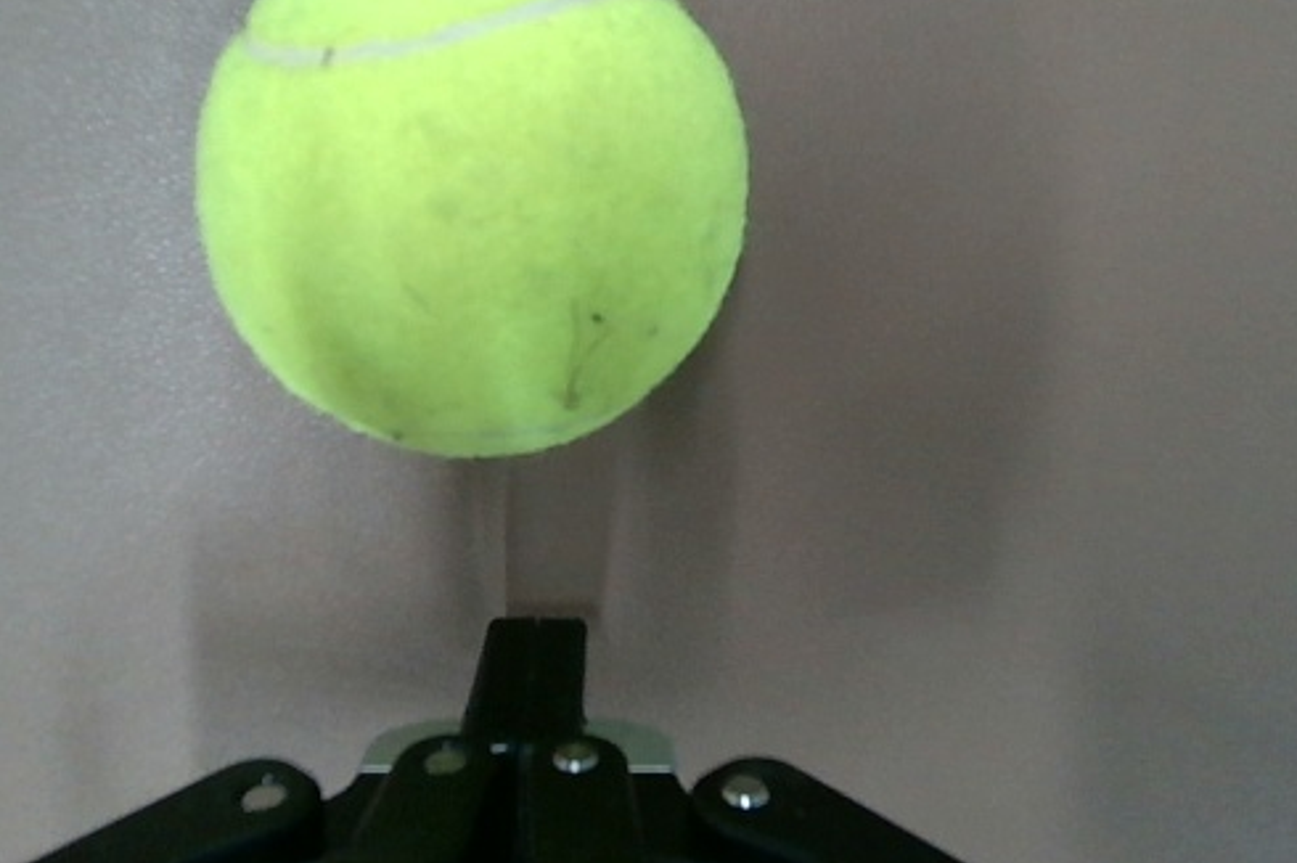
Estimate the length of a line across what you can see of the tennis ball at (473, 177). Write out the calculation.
Real size ≈ 6.3 cm
Edges: (197, 177), (745, 177)
Size in pixels = 745 − 197 = 548 px
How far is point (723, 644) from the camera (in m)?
0.153
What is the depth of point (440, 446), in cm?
12.0
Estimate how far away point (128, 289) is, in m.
0.140
